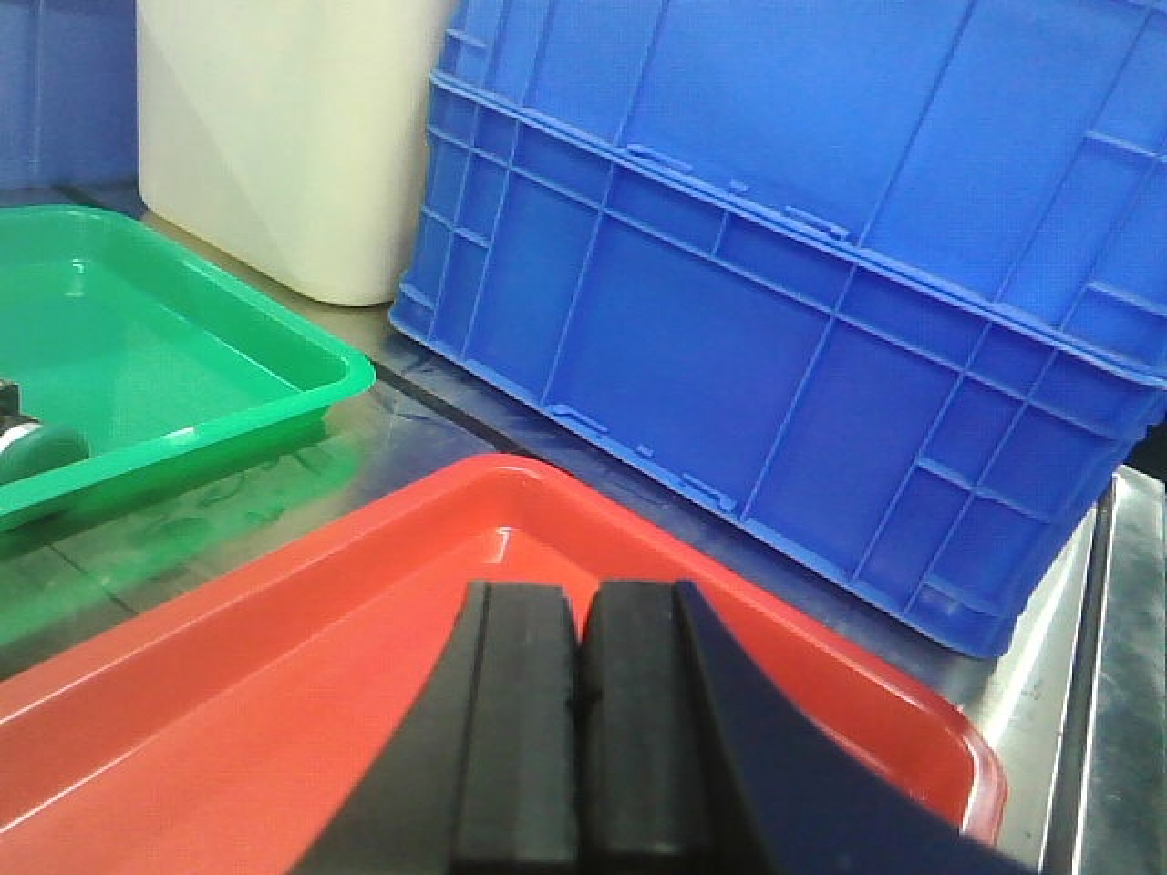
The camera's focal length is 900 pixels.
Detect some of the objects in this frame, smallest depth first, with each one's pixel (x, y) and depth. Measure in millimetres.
- red tray: [219, 728]; 300 mm
- blue plastic crate: [1011, 155]; 389 mm
- blue plastic crate: [930, 454]; 436 mm
- green tray: [113, 332]; 502 mm
- white plastic container: [283, 135]; 561 mm
- blue plastic crate: [68, 93]; 629 mm

